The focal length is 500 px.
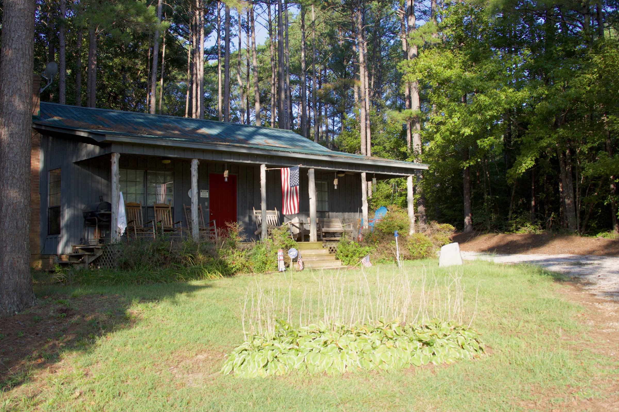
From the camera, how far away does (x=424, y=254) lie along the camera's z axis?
13979 millimetres

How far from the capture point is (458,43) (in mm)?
20549

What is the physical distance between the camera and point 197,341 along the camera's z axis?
18.5ft

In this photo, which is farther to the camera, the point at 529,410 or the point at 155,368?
the point at 155,368

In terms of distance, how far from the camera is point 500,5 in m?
16.9

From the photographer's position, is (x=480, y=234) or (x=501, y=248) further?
(x=480, y=234)

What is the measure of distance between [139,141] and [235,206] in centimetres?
452

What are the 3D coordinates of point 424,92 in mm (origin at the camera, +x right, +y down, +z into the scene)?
(5025, -4984, 21871)

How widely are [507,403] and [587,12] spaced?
61.0 feet

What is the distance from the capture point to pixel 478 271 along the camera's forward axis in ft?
34.7

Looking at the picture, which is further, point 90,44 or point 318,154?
point 90,44

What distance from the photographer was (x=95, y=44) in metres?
21.6

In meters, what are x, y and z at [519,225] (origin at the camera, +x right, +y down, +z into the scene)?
(8.94, 0.84, 21.43)

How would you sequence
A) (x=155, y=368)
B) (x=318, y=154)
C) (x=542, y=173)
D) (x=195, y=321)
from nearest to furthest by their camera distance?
(x=155, y=368) < (x=195, y=321) < (x=318, y=154) < (x=542, y=173)

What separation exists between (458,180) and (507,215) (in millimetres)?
2921

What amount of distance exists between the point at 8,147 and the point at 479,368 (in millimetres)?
6164

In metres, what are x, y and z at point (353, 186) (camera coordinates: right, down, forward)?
(1.56, -0.71, 17.94)

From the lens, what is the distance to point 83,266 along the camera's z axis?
10359 mm

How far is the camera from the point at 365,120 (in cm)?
2710

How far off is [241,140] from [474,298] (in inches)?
376

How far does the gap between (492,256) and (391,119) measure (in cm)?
882

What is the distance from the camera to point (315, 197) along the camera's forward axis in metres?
14.4

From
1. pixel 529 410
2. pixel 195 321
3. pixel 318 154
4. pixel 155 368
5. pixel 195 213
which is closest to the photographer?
pixel 529 410
